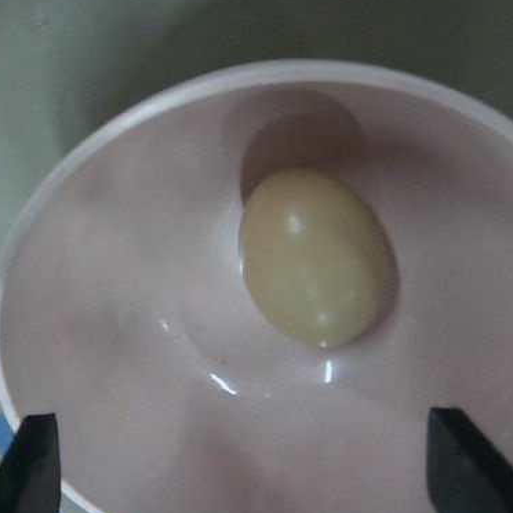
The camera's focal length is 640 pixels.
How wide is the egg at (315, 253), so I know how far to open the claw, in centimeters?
About 4.4 centimeters.
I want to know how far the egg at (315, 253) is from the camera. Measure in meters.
I'd estimate 0.182 meters.
